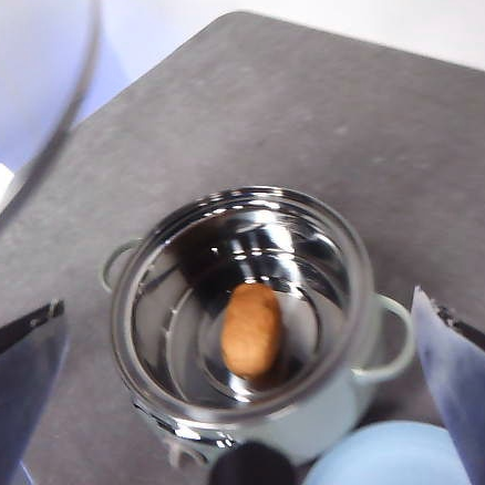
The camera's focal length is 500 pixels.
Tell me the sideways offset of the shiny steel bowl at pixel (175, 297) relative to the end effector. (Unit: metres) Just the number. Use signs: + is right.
-0.073
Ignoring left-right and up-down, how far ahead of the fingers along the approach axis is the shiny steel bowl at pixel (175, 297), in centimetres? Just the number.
35.3
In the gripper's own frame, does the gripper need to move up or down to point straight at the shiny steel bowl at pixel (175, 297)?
down
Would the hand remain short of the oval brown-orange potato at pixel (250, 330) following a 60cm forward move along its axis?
Nope
